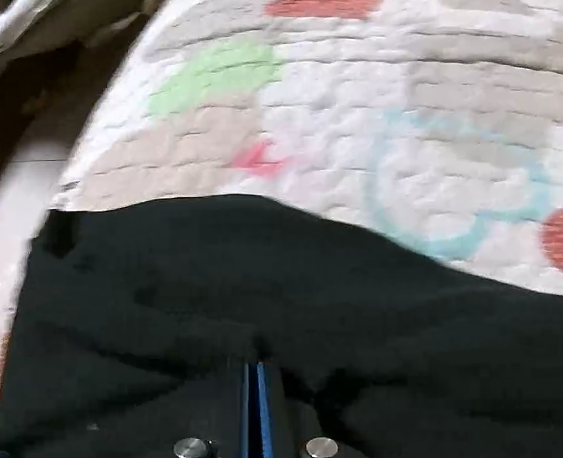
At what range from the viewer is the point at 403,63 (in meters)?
0.23

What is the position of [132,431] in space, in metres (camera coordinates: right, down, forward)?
(-0.058, 0.079, 0.133)

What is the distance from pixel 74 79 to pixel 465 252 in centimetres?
128.4

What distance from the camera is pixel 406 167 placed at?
0.627 ft

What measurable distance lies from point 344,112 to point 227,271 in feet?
0.38

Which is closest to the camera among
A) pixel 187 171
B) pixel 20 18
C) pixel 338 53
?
pixel 187 171

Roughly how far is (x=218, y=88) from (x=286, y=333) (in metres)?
0.18

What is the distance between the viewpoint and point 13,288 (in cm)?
70.9

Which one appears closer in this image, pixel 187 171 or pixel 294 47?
pixel 187 171

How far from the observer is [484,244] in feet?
0.53

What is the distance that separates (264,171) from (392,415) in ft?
0.44

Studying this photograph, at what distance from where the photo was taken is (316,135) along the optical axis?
0.697 feet

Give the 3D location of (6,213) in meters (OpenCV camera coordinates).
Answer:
(-0.703, -0.055, 0.850)

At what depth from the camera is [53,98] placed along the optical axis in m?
1.03

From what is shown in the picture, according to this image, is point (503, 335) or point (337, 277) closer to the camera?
point (503, 335)

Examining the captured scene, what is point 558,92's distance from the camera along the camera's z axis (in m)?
0.19

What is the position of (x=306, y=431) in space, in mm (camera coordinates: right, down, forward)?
(7, 46, 83)

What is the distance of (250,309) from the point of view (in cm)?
15.1

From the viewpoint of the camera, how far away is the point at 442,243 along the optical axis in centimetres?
16.8

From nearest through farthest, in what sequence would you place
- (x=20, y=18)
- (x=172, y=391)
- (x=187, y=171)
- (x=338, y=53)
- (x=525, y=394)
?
(x=525, y=394), (x=172, y=391), (x=187, y=171), (x=338, y=53), (x=20, y=18)

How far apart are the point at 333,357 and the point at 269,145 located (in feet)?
0.41

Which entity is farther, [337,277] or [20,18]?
[20,18]

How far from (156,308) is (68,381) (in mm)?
54
